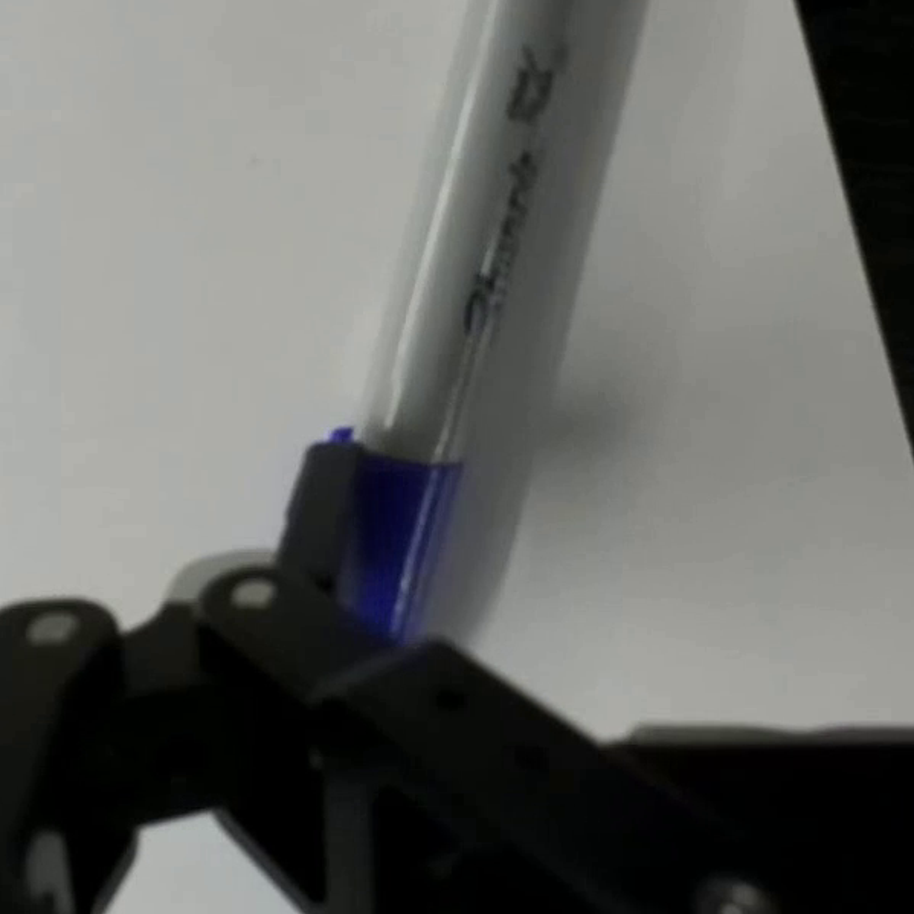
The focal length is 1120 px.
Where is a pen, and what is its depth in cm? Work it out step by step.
Location: (482, 162)
Endpoints: (410, 230), (518, 258)
Span in pixels = sqrt((518 - 410)**2 + (258 - 230)**2) = 112 px
Real span ~ 1.6 cm
Distance from the camera = focal length * real span / span in pixels = 1120 * 1.6 / 112 = 16.0 cm
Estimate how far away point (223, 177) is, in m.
0.167
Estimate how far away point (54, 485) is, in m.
0.173
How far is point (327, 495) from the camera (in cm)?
13.6
